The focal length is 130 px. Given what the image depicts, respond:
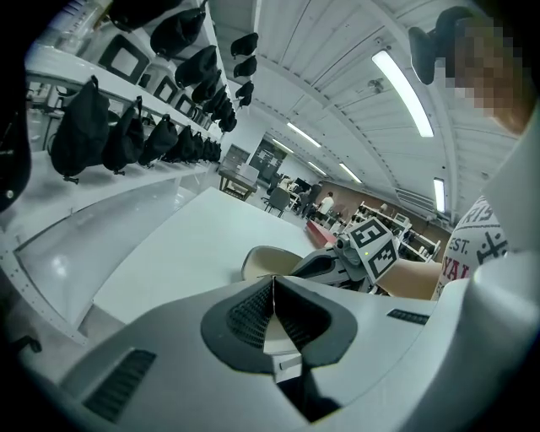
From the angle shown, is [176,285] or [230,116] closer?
[176,285]

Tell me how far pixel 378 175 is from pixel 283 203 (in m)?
3.446

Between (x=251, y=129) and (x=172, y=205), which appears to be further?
(x=251, y=129)

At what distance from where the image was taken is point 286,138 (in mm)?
4146

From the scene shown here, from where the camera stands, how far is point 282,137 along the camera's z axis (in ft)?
13.563

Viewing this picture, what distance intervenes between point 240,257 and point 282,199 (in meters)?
2.235

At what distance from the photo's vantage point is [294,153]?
4275 millimetres

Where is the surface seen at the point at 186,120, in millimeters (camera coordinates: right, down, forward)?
(-509, -570, 578)

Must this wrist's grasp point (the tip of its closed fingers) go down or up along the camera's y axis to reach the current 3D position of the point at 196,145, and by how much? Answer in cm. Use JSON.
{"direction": "up", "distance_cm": 56.2}

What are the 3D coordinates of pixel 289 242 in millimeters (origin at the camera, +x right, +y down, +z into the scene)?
(77, 112, 502)

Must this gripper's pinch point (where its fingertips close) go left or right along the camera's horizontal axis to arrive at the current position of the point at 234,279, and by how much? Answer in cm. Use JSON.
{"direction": "left", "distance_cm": 7.4}

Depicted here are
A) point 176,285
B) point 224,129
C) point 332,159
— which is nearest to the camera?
point 176,285

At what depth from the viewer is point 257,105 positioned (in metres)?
3.281

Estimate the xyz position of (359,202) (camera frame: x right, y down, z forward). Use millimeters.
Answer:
(3200, -460, 4073)

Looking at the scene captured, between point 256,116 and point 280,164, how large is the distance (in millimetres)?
2118

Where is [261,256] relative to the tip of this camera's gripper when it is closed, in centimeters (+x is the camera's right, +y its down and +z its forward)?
(-2.5, 2.8, 13.3)

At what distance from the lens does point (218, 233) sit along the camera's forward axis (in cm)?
31.1

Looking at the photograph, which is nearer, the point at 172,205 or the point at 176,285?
the point at 176,285

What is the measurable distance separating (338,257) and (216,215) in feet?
1.143

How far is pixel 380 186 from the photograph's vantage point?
3644mm

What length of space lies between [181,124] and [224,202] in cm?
60.4

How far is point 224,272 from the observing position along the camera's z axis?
8.34 inches

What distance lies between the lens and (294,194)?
429.6cm

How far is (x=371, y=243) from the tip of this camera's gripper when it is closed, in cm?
14.7

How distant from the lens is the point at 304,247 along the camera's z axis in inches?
20.51

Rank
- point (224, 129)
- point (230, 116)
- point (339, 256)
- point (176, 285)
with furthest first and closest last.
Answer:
point (224, 129) > point (230, 116) > point (339, 256) > point (176, 285)

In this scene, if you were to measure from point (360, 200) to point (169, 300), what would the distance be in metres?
5.232
